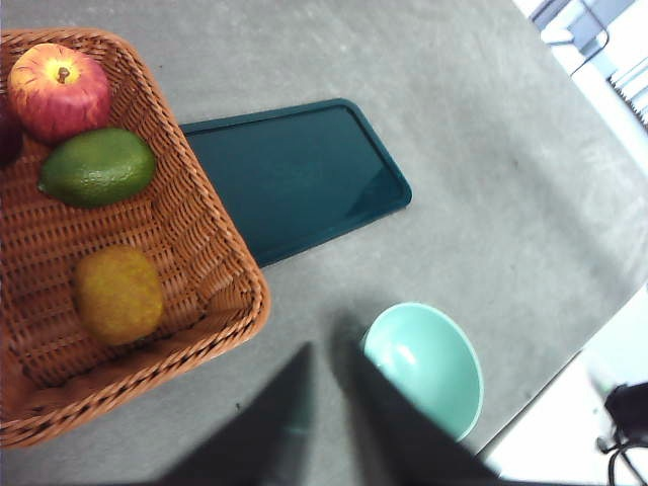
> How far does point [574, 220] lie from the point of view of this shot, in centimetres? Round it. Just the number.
71
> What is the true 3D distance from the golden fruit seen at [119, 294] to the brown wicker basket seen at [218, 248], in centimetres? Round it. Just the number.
8
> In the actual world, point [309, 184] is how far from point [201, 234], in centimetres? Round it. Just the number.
16
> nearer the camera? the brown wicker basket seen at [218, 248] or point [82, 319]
point [82, 319]
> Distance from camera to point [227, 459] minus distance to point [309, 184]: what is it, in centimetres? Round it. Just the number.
-43
